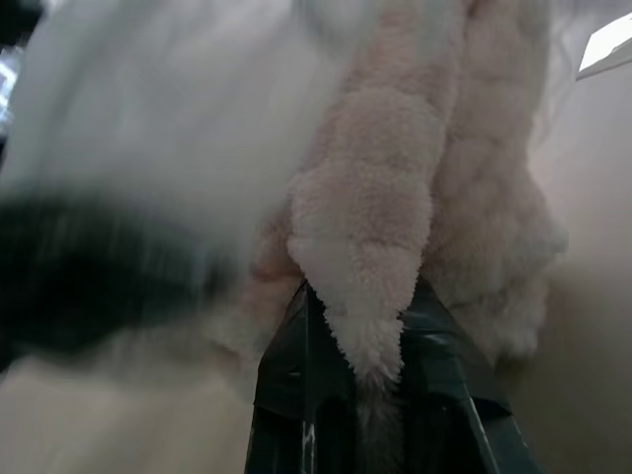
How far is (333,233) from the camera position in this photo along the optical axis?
0.062 meters

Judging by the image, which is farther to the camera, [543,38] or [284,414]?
[543,38]

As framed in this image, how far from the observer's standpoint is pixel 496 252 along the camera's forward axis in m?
0.089

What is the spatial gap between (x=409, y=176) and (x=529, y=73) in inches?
1.75

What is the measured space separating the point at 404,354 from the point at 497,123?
0.054 meters

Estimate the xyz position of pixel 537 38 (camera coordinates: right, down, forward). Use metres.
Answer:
(0.049, -0.043, 0.083)

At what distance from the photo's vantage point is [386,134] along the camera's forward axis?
64 mm

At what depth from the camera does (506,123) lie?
3.23 inches

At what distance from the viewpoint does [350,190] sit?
62mm

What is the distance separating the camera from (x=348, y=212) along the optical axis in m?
0.061

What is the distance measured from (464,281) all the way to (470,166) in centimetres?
2.7

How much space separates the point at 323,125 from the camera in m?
0.070

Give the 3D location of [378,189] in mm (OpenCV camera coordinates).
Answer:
(11, -8, 62)

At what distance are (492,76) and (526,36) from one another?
0.046 ft

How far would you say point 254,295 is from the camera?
91 millimetres

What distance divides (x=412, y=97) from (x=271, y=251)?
0.041 meters

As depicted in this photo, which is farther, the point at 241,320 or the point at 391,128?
the point at 241,320

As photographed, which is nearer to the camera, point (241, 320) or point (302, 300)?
point (302, 300)

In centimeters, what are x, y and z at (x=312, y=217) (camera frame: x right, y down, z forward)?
(0.0, -0.3, 6.3)

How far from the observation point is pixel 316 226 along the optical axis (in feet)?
0.206

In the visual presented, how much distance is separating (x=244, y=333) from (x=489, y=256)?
6.0 cm
